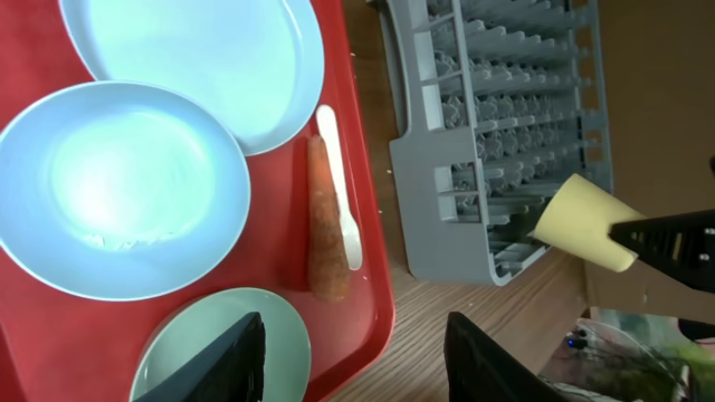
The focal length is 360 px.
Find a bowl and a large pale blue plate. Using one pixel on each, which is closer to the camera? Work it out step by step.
Bowl: at (125, 182), depth ≈ 22.7 cm
Large pale blue plate: at (227, 50), depth ≈ 28.0 cm
Depths: 22.7 < 28.0
Closer: bowl
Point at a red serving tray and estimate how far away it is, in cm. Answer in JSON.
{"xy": [73, 338], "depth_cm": 21.6}
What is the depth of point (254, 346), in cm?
8.5
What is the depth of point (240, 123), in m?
0.285
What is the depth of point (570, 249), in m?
0.369
